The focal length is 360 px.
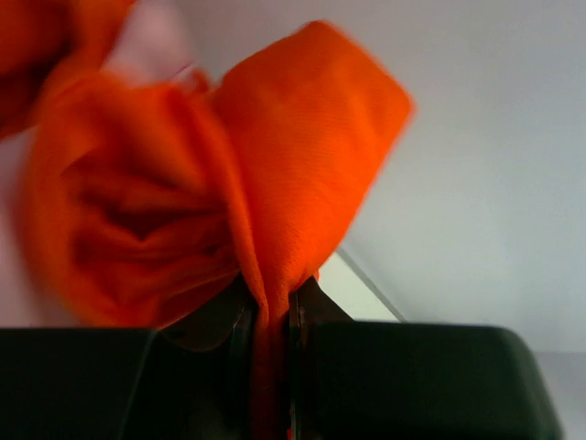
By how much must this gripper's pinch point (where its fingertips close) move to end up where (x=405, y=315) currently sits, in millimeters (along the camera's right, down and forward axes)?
(260, 178, 627)

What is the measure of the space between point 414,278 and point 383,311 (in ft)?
0.257

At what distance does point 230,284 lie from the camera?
0.110 m

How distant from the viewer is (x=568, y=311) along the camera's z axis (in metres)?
0.652

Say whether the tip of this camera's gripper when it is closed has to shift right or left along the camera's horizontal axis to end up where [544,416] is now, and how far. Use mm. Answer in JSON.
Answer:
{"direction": "right", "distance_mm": 27}

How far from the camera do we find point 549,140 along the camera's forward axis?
0.323 metres

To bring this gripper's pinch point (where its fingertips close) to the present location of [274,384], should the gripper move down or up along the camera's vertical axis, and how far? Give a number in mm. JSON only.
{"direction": "down", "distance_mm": 24}

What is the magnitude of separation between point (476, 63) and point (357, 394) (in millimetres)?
309

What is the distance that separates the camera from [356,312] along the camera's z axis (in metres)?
0.512

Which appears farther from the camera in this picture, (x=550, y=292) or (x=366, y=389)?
(x=550, y=292)

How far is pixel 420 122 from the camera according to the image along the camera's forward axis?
325 mm

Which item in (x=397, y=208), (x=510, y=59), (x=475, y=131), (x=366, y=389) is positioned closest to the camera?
(x=366, y=389)

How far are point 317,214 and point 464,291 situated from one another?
0.607 meters

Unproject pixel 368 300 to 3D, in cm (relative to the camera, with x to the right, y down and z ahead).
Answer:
(12.6, 11.6, 56.2)

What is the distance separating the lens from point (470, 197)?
0.408 metres

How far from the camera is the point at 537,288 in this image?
0.586 m

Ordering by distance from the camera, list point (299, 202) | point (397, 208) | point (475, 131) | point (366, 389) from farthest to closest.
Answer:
point (397, 208), point (475, 131), point (299, 202), point (366, 389)

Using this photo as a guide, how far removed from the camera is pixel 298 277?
105 millimetres

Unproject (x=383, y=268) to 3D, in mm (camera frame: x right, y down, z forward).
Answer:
(156, 69, 591)

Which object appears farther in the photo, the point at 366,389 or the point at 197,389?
the point at 197,389

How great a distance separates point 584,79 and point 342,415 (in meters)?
0.347

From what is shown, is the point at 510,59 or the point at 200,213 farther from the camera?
the point at 510,59

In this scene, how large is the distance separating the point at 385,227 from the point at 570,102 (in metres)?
0.243

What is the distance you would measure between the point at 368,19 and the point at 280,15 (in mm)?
63

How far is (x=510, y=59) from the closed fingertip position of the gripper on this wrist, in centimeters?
24.9

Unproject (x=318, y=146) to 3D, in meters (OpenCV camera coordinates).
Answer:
(0.010, -0.028, 0.126)

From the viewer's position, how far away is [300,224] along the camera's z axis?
4.32 inches
